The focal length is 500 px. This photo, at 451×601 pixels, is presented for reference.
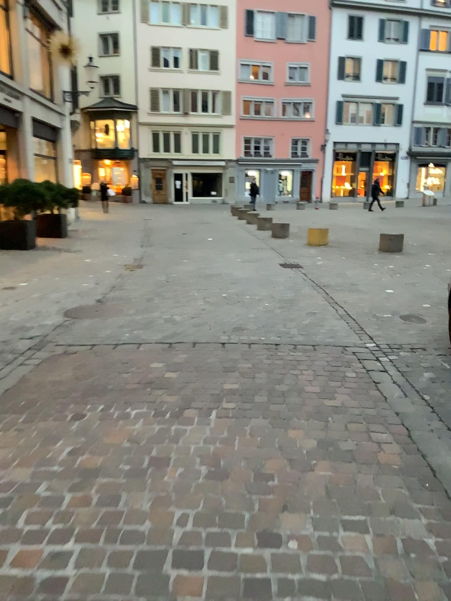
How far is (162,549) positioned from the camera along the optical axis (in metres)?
1.85

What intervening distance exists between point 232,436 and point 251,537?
83 centimetres

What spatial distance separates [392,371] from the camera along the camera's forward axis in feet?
12.5

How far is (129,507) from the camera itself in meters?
2.11

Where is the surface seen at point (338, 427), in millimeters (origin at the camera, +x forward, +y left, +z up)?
(2859, -653, -767)

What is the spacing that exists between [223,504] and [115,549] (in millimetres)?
485

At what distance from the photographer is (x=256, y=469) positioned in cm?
240

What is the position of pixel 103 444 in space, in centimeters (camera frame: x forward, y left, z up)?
(267, 65, -80)

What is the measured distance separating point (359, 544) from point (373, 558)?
0.08m

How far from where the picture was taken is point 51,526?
2.00m

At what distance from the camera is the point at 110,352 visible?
4.23 meters

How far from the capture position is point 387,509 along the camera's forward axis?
2.12 metres

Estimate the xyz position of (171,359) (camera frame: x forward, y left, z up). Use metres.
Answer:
(4.02, 0.43, -0.53)

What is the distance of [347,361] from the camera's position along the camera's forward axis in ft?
13.1

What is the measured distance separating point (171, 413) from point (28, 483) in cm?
94

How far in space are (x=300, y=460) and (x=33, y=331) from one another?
3.25 metres

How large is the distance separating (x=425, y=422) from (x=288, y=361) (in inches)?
48.8

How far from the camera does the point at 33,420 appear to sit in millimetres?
3021
